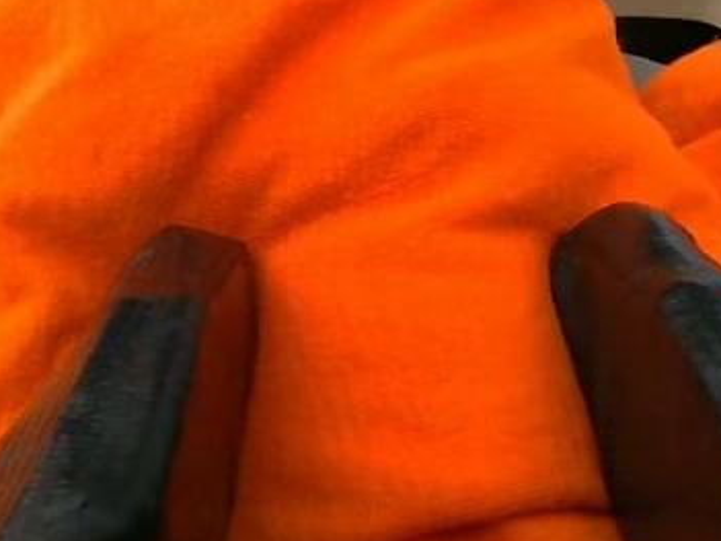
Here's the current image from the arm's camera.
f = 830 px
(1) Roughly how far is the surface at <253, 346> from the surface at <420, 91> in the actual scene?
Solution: Roughly 36 millimetres.
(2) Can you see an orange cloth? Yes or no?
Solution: Yes.
